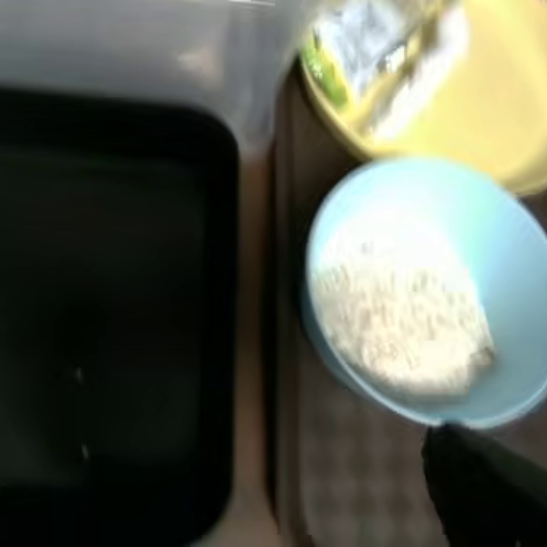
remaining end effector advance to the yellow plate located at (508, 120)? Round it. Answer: Around 24 cm to go.
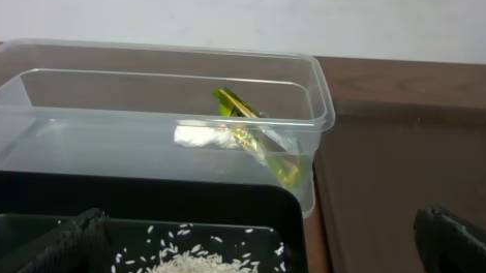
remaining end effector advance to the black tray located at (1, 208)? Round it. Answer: Around 14 cm to go.
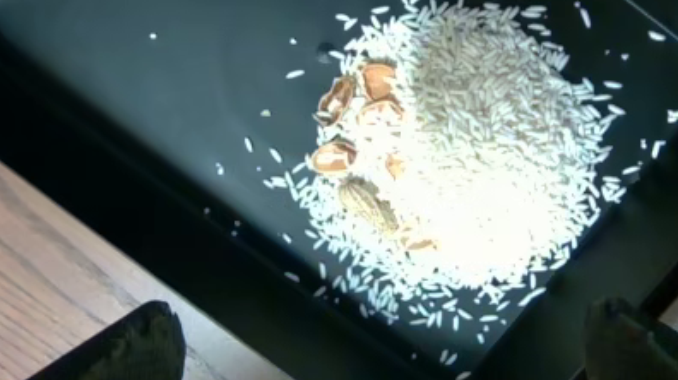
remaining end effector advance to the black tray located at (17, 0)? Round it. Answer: Around 15 cm to go.
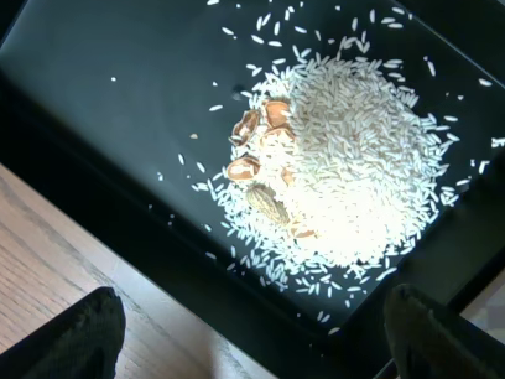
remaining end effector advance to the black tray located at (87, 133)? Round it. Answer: Around 14 cm to go.
